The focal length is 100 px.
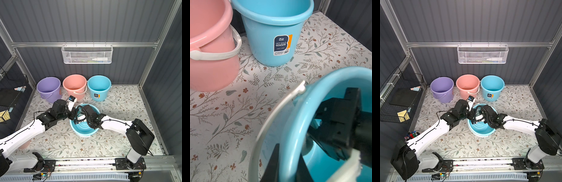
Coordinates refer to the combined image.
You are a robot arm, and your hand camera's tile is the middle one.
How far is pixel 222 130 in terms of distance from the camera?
28.2 cm

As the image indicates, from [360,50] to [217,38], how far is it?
594 millimetres

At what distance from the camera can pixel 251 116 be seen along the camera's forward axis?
0.996ft

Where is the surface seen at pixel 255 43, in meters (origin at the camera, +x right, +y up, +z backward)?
(-0.076, 0.133, -0.310)

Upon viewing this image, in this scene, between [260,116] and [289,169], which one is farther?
[260,116]

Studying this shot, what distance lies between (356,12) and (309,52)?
14.28 inches

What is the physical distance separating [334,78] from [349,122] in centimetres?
4.1

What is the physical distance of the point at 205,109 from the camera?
303 millimetres

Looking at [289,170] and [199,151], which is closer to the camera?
[289,170]

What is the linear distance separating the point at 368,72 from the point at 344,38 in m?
0.533

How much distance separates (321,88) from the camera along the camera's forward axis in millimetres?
75

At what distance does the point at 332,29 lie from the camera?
21.34 inches

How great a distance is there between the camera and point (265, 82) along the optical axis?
0.358 metres

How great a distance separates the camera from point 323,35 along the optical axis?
509mm

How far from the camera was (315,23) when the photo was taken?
21.67 inches

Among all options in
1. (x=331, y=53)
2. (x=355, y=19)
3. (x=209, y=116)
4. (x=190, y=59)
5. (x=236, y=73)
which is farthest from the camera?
(x=355, y=19)

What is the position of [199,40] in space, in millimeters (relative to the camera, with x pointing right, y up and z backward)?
(-133, 78, -175)
